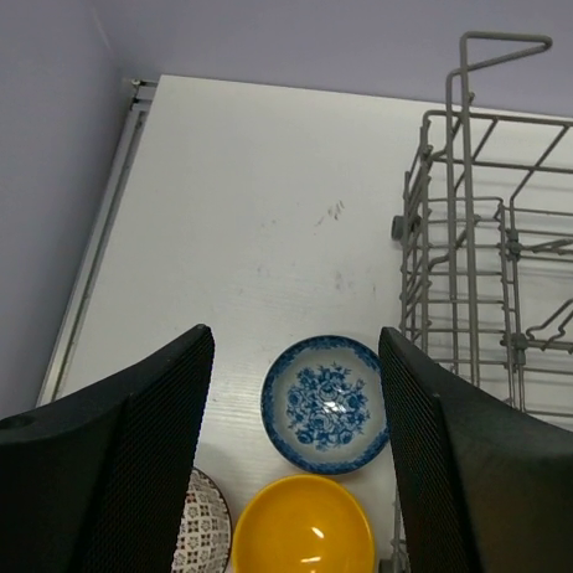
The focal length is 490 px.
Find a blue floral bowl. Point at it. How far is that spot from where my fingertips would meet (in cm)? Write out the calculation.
Where the fingertips would meet: pixel (293, 336), depth ≈ 14.9 cm
Blue floral bowl: pixel (321, 402), depth ≈ 47.0 cm
Ahead = object depth - fingertip depth = 47.0 - 14.9 = 32.1 cm
Right of the fingertips ≈ 1.4 cm
Down from the fingertips ≈ 10.2 cm
Distance = sqrt(ahead^2 + right^2 + down^2) = sqrt(32.1^2 + 1.4^2 + 10.2^2) = 33.7 cm
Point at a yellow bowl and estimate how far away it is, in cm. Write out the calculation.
Position in the image: (303, 524)
Edges: (237, 524), (368, 524)
Size in pixels = 368 - 237 = 131 px
Actual size ≈ 10.6 cm
Depth = focal length * actual size / size in pixels = 490 * 10.6 / 131 = 39.6 cm
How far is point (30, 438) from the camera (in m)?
0.061
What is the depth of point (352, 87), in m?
0.613
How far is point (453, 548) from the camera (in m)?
0.075
